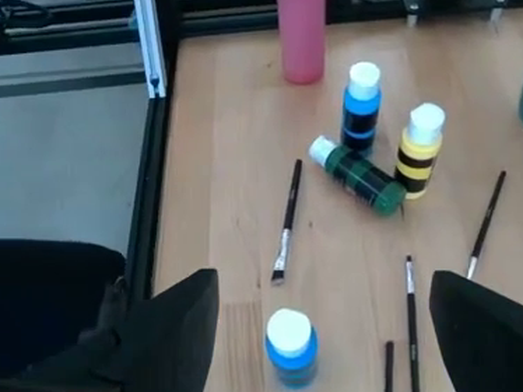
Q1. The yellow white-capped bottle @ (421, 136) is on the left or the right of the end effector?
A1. Right.

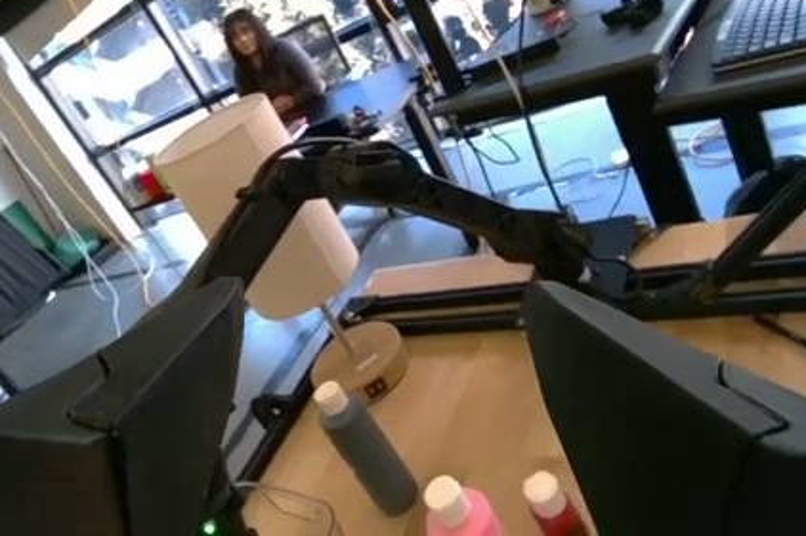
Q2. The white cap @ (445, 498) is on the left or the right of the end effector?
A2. Right.

